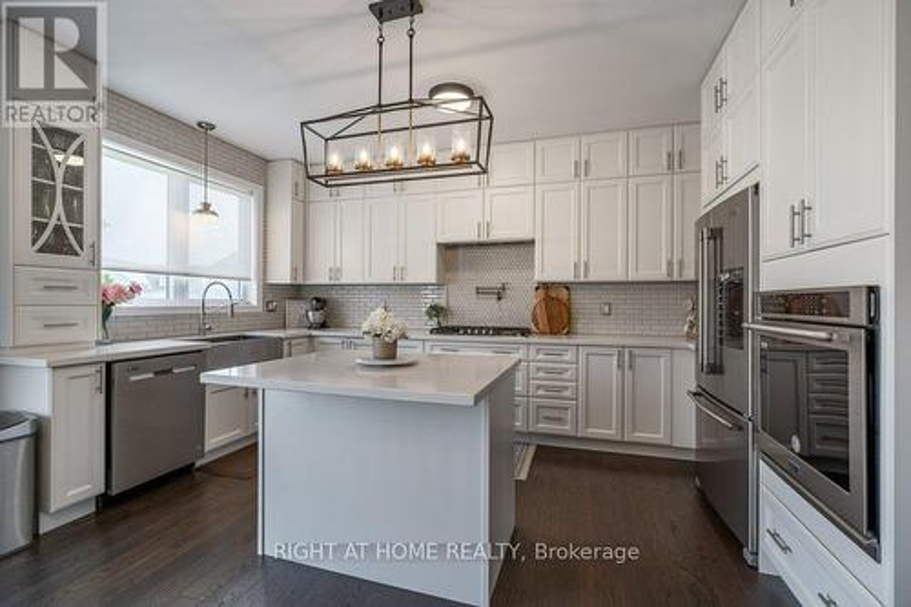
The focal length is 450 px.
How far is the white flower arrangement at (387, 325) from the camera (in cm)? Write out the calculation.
Endpoints: (360, 328), (407, 328)
Physical size ≈ 22.4 cm
Size in pixels = 407 − 360 = 47 px
Distance = focal length × physical size / size in pixels = 450 × 22.4 / 47 = 214.5 cm
